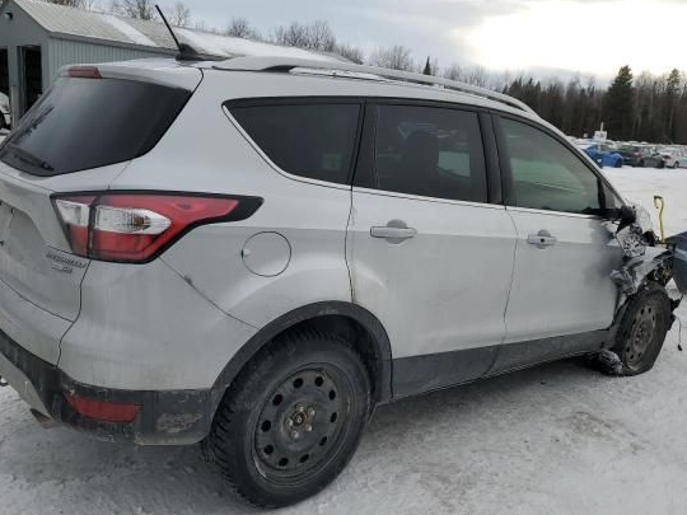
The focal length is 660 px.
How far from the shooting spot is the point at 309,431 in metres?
2.90

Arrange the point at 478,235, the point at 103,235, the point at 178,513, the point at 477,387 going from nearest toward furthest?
the point at 103,235
the point at 178,513
the point at 478,235
the point at 477,387

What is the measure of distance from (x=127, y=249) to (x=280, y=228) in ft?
1.91

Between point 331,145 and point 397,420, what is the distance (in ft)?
5.74

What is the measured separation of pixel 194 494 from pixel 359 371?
93 centimetres

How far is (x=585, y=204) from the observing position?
418 centimetres

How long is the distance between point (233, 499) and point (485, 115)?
2.34 metres

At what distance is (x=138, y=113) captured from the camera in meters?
2.54

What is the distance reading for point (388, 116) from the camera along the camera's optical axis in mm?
3134

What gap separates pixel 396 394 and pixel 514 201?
4.13 ft

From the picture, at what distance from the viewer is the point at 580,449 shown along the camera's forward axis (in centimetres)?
363

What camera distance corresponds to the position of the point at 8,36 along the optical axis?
27133 millimetres

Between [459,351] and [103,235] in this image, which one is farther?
[459,351]

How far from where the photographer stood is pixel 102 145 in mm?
2527

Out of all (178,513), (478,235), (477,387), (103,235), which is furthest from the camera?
(477,387)

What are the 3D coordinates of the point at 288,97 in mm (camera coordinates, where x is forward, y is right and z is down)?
(2798, -233, -674)

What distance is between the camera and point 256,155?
8.58 feet

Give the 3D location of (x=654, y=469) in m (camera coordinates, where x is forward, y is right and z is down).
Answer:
(3.46, 1.62, 1.11)

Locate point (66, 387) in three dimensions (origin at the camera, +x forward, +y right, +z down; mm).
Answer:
(2373, -998, 468)

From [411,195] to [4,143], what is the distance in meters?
1.99

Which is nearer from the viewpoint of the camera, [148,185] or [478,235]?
[148,185]

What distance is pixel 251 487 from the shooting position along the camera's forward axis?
2737 millimetres

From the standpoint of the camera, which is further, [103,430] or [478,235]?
[478,235]
